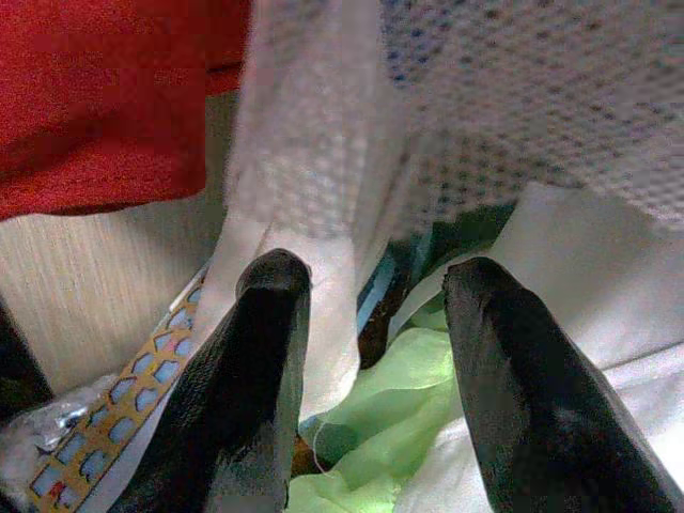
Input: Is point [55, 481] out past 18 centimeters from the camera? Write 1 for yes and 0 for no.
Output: 1
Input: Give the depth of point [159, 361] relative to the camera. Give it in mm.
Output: 525 millimeters
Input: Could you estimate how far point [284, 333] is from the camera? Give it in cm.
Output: 6.9 centimeters
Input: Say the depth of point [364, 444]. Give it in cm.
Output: 34.7 centimeters
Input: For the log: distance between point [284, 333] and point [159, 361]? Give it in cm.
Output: 51.6 centimeters
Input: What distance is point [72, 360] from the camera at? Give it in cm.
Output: 52.0 centimeters
